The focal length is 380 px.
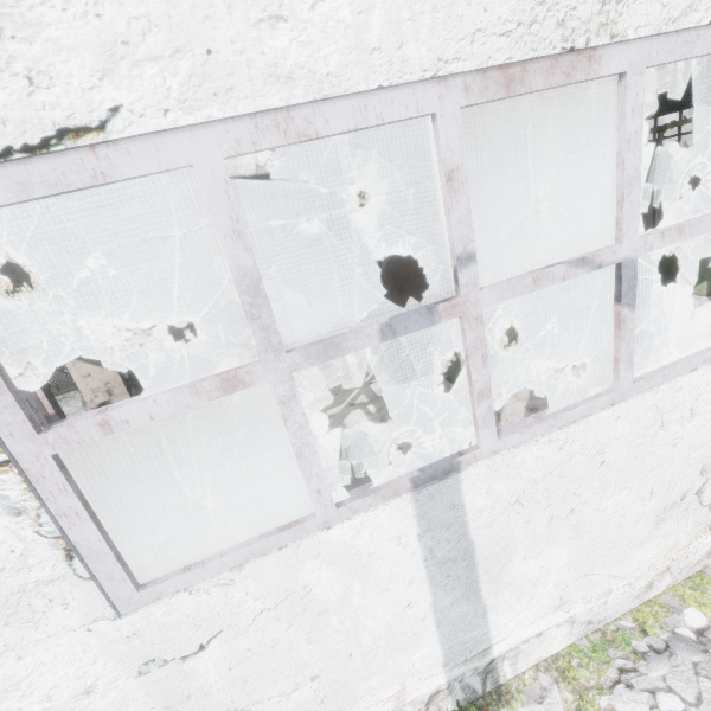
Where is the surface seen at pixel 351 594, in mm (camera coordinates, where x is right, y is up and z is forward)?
(-32, -1796, 2871)

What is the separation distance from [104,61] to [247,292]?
110cm

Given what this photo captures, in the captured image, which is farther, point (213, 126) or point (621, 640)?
point (621, 640)

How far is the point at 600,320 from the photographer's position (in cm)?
1070

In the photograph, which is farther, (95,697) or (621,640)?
(621,640)

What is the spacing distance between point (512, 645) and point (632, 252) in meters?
3.70

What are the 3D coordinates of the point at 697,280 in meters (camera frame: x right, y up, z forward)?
(9.55, 2.11, 10.67)

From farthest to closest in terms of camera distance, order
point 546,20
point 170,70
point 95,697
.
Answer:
1. point 95,697
2. point 546,20
3. point 170,70

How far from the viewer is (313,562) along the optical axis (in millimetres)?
2672

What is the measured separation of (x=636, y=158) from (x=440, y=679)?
4.54m

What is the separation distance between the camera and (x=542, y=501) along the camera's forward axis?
10.5 feet

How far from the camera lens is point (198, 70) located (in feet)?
5.45

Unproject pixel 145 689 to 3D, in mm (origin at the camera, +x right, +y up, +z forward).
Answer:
(-1417, -2245, 2561)

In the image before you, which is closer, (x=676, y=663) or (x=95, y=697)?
(x=95, y=697)

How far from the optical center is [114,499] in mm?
3199

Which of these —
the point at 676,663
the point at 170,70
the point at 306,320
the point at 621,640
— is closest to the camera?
the point at 170,70

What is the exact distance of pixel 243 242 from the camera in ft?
6.42

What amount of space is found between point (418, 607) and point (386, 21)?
12.9 ft

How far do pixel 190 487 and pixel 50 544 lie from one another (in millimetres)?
1234

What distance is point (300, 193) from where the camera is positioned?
18.8m

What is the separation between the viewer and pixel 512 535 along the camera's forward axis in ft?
10.6

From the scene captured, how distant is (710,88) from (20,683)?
29.0 meters

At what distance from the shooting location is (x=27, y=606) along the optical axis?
215 centimetres
